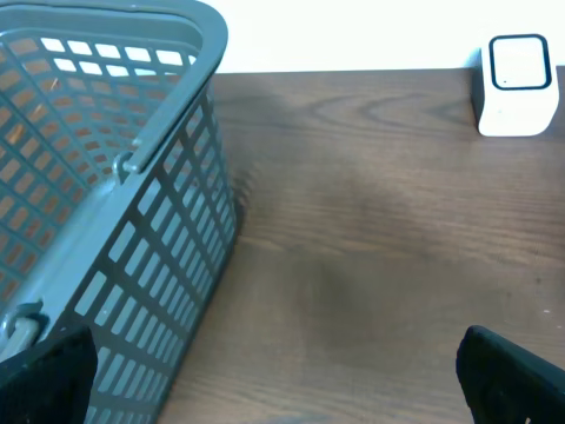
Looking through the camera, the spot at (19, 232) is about 45.1 centimeters away.
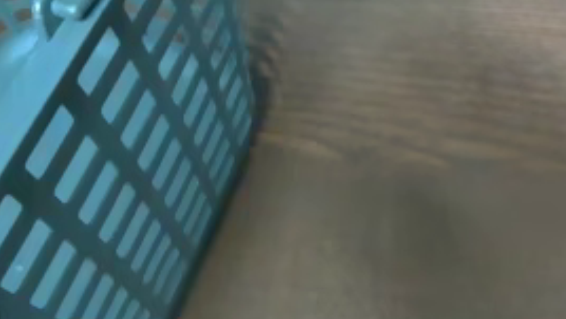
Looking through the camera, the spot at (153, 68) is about 30.3 centimeters away.
